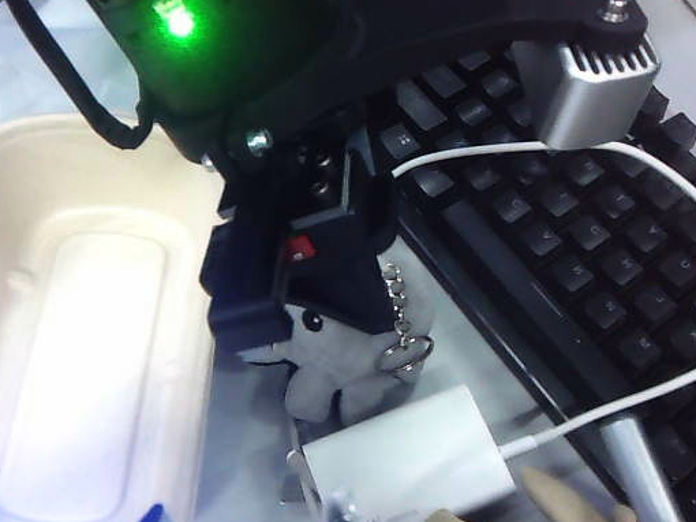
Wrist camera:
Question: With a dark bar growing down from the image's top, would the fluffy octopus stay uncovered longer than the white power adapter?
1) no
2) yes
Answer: 1

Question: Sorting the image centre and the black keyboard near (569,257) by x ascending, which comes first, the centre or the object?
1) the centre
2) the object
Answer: 1

